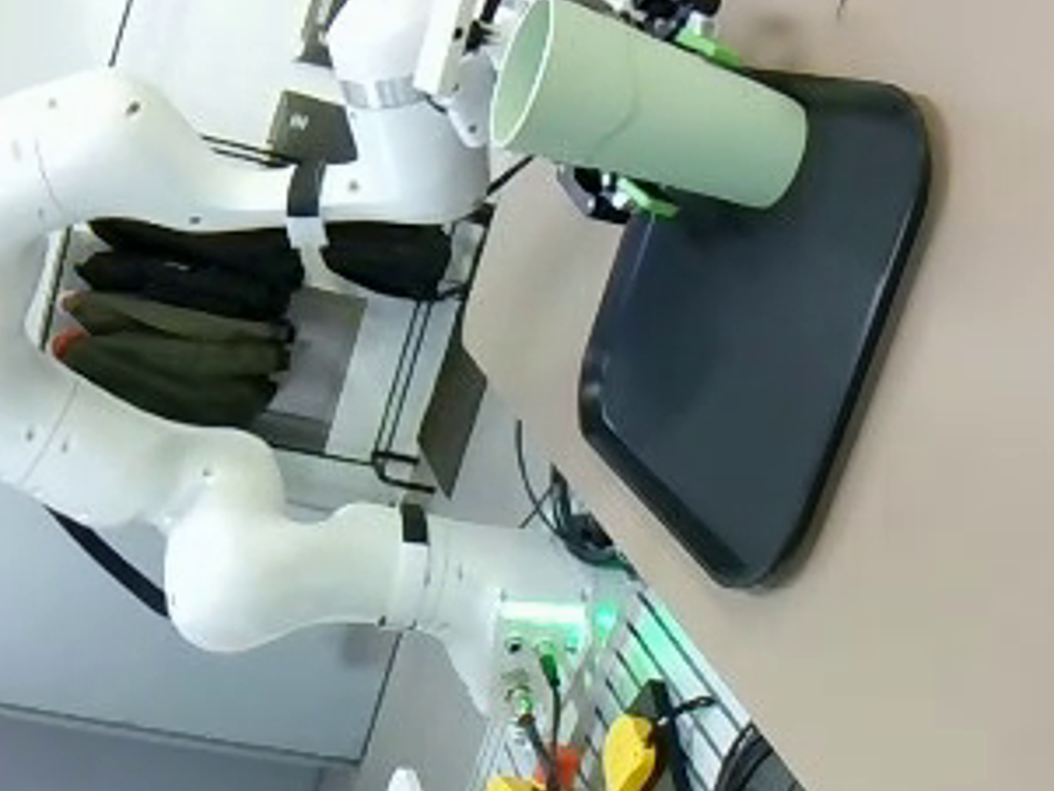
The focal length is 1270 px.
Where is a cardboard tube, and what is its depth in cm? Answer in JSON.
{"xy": [593, 92], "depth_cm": 60.8}
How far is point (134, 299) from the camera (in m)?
3.979
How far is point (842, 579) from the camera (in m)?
0.569
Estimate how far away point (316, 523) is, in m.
1.091
